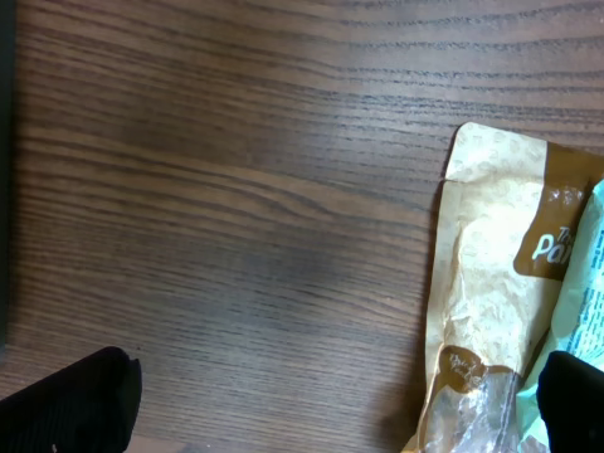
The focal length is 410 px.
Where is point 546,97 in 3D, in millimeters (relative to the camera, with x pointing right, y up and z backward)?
(112, 59, -179)

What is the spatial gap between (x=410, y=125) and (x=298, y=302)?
10.2 cm

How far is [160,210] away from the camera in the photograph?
0.197 meters

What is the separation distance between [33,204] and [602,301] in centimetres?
26.0

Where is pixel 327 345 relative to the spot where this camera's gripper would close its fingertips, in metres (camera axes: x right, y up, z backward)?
(0.009, -0.029, -0.121)

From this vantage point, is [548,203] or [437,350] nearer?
[548,203]

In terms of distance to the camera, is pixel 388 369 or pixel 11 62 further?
pixel 388 369

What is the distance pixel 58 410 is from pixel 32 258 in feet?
0.517

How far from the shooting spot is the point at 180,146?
0.188m

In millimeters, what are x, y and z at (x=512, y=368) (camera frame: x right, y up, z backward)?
(102, -69, -191)

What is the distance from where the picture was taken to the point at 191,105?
183 mm

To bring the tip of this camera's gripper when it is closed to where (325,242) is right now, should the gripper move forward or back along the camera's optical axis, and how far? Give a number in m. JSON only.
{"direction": "forward", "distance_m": 0.105}

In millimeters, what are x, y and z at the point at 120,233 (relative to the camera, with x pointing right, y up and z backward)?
(-86, -3, -200)

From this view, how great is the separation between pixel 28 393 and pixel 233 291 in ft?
0.446

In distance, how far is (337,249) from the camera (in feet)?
0.659

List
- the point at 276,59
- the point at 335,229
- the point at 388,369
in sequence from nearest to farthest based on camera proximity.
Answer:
1. the point at 276,59
2. the point at 335,229
3. the point at 388,369

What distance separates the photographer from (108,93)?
0.182 meters

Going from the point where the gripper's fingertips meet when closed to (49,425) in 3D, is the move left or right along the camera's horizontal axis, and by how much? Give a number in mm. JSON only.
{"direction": "left", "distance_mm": 48}

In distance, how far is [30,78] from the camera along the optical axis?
0.181 m

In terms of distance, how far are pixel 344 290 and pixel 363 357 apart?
0.042 meters

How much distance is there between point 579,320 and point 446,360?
6.2 centimetres

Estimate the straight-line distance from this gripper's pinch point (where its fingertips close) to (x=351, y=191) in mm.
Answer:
111

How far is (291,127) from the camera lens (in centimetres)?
18.5

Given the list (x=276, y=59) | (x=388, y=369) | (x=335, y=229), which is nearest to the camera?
(x=276, y=59)

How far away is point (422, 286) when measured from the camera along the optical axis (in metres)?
0.206

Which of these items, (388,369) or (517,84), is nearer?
(517,84)

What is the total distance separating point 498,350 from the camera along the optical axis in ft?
0.618
